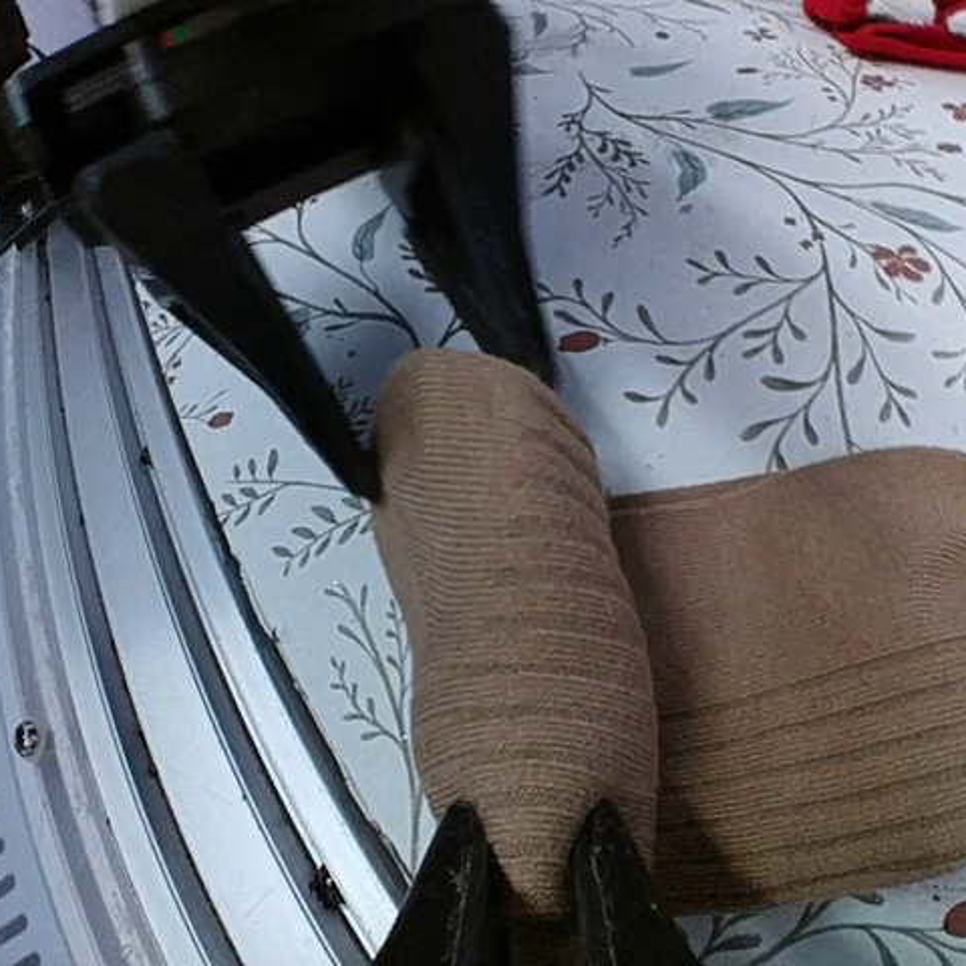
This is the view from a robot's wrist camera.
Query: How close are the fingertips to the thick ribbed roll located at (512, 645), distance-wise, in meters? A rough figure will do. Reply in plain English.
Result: Right now, the thick ribbed roll located at (512, 645) is 0.03 m from the gripper tips.
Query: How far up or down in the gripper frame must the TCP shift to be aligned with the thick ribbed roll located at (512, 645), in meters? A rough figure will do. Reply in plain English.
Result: The gripper's vertical error to the thick ribbed roll located at (512, 645), expressed in its own frame, is 0.03 m up.
